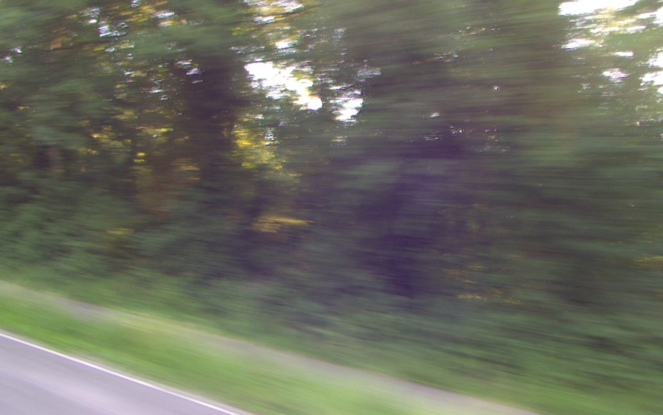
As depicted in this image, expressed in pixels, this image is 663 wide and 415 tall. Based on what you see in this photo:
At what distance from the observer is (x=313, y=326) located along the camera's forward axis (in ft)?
35.5

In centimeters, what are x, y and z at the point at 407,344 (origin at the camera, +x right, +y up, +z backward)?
(144, -248, -1010)

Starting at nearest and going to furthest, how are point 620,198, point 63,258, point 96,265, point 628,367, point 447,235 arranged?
point 628,367 → point 620,198 → point 447,235 → point 96,265 → point 63,258

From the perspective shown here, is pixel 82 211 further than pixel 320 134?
Yes

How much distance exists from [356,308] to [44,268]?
1084cm

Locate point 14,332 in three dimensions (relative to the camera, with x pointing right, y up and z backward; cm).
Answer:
(-472, -180, -826)

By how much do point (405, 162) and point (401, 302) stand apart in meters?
3.12

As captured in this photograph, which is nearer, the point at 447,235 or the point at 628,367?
the point at 628,367

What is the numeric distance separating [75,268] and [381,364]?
9.94 metres

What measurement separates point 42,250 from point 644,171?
16.4 meters

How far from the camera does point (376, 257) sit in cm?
1082

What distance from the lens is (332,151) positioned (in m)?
10.3

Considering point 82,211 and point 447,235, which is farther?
point 82,211

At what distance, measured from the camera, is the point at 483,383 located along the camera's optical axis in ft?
26.9

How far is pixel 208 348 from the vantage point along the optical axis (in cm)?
697

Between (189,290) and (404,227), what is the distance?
556cm

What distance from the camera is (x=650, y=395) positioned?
7826 millimetres

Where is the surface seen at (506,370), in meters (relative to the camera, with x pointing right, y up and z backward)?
(3.01, -2.67, -9.03)

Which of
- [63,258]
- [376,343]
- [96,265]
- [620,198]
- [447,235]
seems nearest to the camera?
[620,198]

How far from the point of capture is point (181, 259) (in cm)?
1491

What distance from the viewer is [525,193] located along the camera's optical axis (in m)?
8.97

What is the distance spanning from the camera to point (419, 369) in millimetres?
8678

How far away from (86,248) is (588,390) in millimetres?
13775
